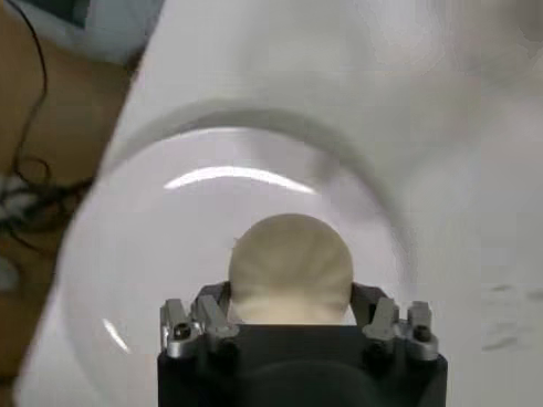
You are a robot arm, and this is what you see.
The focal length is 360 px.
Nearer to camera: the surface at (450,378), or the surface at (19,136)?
Of the two, the surface at (450,378) and the surface at (19,136), the one nearest the camera is the surface at (450,378).
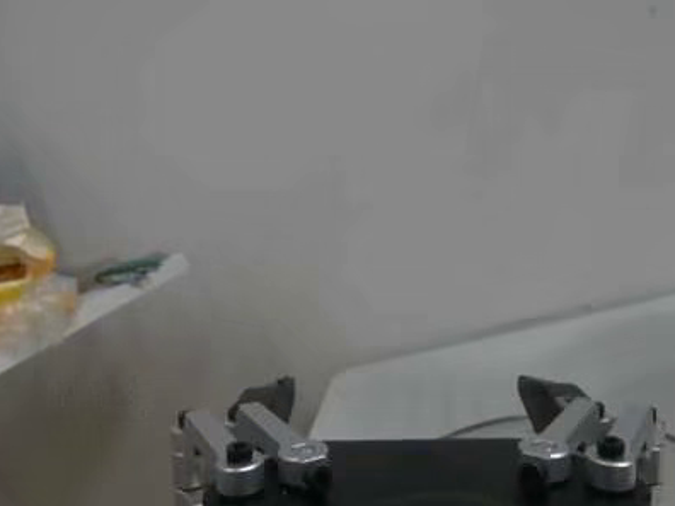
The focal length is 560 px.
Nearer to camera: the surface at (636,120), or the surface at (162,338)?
Of the two, the surface at (636,120) and the surface at (162,338), the one nearest the camera is the surface at (636,120).
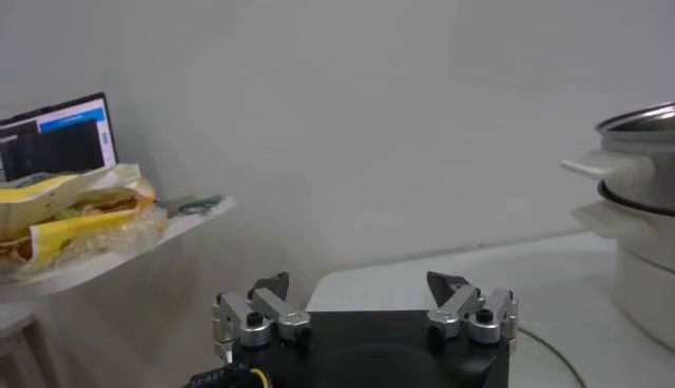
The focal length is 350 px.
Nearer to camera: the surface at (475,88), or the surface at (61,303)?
Of the two, the surface at (475,88) and the surface at (61,303), the one nearest the camera is the surface at (475,88).
